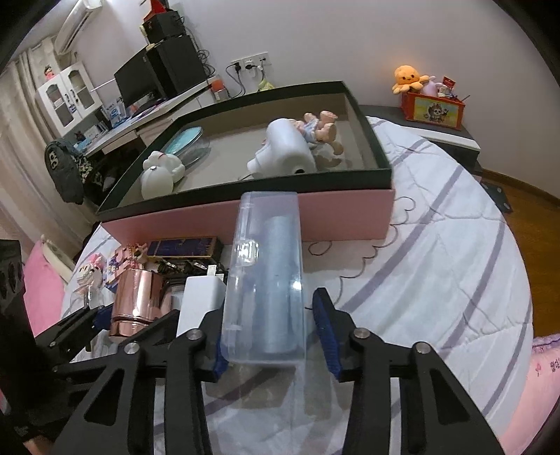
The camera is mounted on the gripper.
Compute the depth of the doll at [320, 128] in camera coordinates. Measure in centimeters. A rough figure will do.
18 cm.
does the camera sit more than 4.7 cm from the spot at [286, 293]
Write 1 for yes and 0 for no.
1
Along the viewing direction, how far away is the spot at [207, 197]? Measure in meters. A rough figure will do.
0.14 m.
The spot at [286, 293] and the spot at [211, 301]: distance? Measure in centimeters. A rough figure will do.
5 cm.
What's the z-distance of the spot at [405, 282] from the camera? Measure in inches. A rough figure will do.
5 in.
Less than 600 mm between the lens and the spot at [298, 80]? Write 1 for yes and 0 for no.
0
